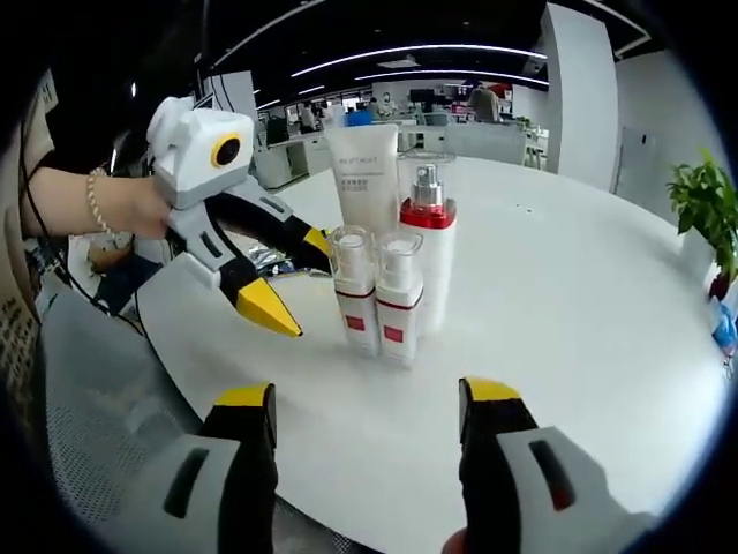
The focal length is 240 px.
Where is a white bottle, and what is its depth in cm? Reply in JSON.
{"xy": [400, 277], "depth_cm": 14.7}
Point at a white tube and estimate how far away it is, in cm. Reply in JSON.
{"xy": [362, 150], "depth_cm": 16.5}
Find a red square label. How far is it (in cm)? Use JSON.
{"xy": [393, 334], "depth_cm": 17.4}
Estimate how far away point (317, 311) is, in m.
0.28
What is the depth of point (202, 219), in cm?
14.8
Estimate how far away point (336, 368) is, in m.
0.21
